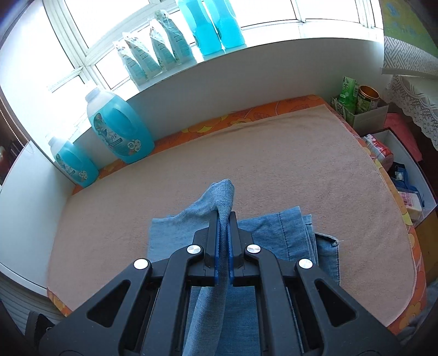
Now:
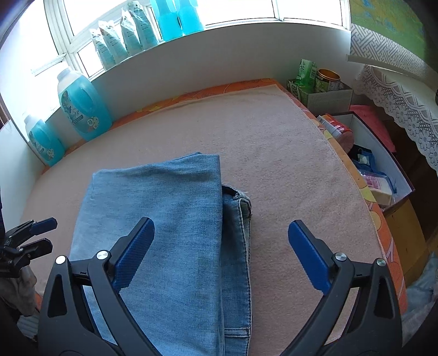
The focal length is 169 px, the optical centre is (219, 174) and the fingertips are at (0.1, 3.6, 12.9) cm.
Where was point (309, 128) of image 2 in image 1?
[364, 158]
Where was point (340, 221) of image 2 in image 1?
[390, 245]
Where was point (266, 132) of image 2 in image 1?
[332, 165]
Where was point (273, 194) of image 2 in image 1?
[346, 228]
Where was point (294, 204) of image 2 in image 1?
[361, 235]
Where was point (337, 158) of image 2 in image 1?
[387, 189]
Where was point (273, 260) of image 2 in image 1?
[348, 280]
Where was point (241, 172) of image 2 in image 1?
[320, 210]
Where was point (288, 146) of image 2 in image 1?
[352, 180]
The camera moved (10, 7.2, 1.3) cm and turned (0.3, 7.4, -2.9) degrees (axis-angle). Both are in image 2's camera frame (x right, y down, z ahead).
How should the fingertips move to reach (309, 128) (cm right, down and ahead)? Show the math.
Match in image 1: (364, 158)
Lens distortion: too large to triangulate
Depth ≈ 28.4 cm
Right of the camera ≈ 17.4 cm
Down from the camera ≈ -9.0 cm
Offset = (right, down, depth) − fingertips = (17.4, -9.0, 28.4) − (0.1, 3.6, 12.9) = (17.3, -12.6, 15.5) cm
Between the fingers? no
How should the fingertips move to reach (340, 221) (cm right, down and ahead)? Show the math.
Match in image 1: (390, 245)
Lens distortion: too large to triangulate
Depth ≈ 16.4 cm
Right of the camera ≈ 15.2 cm
Down from the camera ≈ 5.9 cm
Offset = (right, down, depth) − fingertips = (15.2, 5.9, 16.4) − (0.1, 3.6, 12.9) = (15.1, 2.3, 3.5) cm
Between the fingers? no
